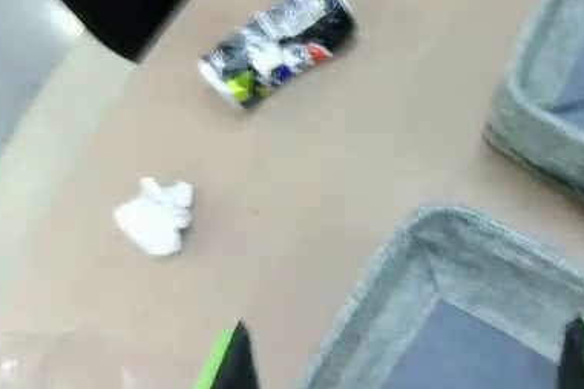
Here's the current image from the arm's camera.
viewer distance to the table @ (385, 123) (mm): 399
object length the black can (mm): 113
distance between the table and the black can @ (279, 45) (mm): 96
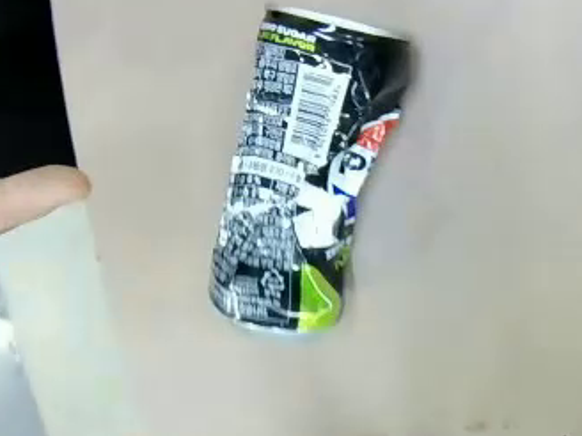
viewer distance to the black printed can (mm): 213
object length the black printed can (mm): 106
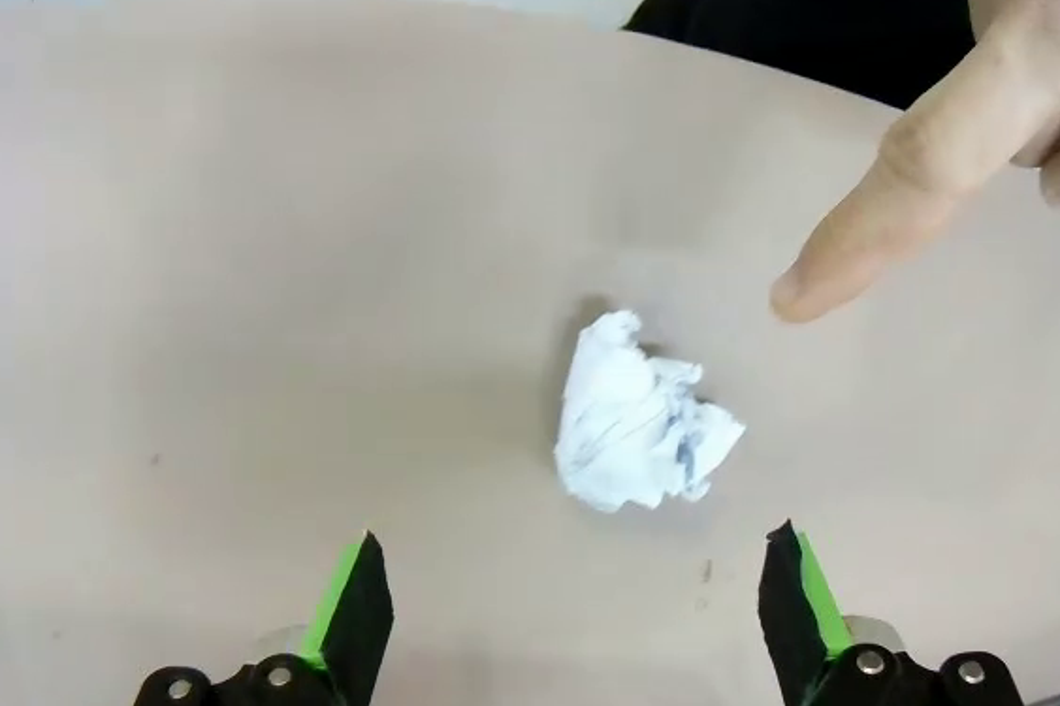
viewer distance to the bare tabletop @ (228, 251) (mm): 184
